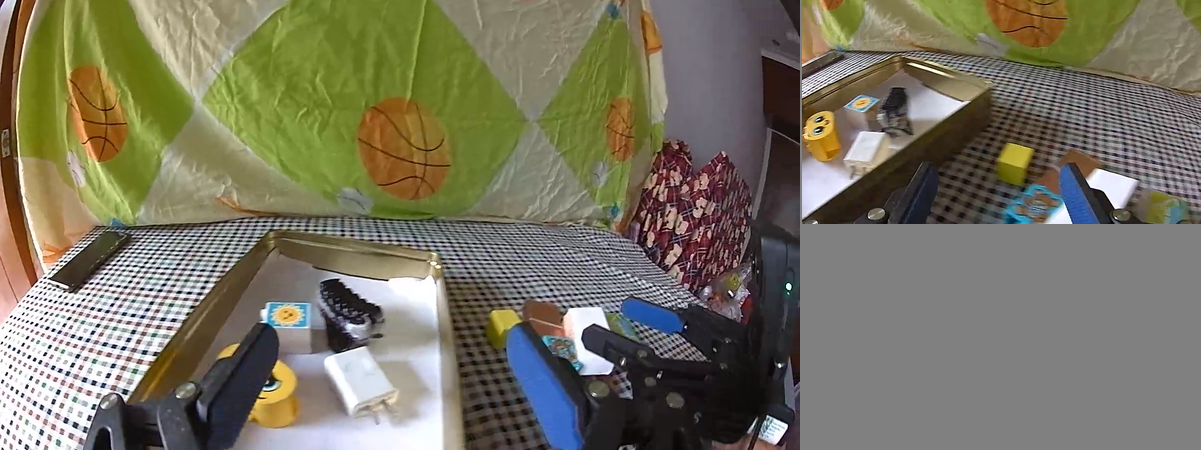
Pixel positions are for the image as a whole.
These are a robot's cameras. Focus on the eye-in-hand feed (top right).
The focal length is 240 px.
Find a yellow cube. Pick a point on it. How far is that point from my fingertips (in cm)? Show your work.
Where the fingertips would meet: pixel (999, 170), depth ~ 12.9 cm
Yellow cube: pixel (1014, 162), depth ~ 21.5 cm
Forward = object depth - fingertip depth = 21.5 - 12.9 = 8.6 cm
Right of the fingertips ~ 1.5 cm
Down from the fingertips ~ 1.7 cm
Straight-line distance = sqrt(forward**2 + right**2 + down**2) = sqrt(8.6**2 + 1.5**2 + 1.7**2) = 8.9 cm
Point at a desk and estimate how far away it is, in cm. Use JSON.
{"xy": [1131, 116], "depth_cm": 33.7}
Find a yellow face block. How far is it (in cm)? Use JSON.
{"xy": [820, 135], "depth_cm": 21.0}
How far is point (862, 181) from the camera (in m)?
0.155
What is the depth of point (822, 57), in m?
0.515
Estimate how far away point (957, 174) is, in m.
0.234
